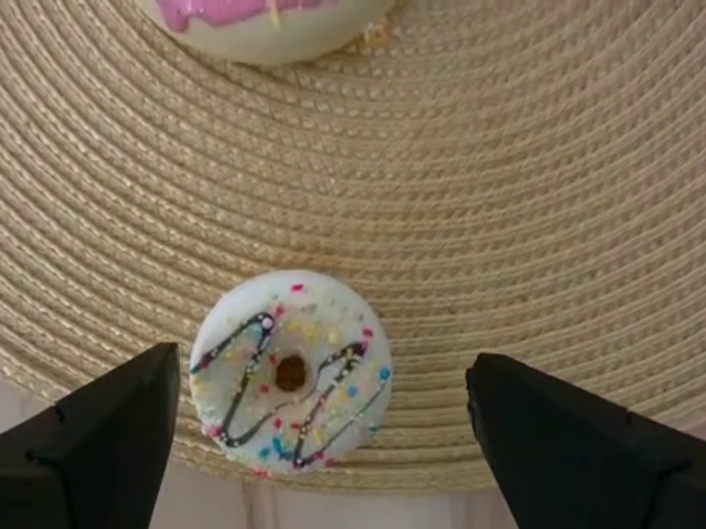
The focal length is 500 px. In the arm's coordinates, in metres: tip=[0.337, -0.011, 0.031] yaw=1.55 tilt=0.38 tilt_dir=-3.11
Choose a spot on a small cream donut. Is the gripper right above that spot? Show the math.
Small cream donut: at (291, 369)
Going straight down, the gripper lands at: (329, 367)
Error right in the picture ~ -0.008 m
Error up in the picture ~ -0.001 m
Picture right, in the arm's axes = (cos(yaw), sin(yaw)) = (cos(1.55), sin(1.55)) = (0.021, 1.000)
Picture up, in the arm's axes = (-sin(yaw), cos(yaw)) = (-1.000, 0.021)
Move = error right * picture right + error up * picture up = -0.008 * (0.021, 1.000) + (-0.001) * (-1.000, 0.021) = (0.001, -0.008) m
Target = tip + move = (0.337, -0.011) + (0.001, -0.008) = (0.338, -0.019) m
Distance to move = sqrt(0.001**2 + (-0.008)**2) = 0.008 m
Lined up (within 0.02 m)? 0.008 < 0.02, so yes
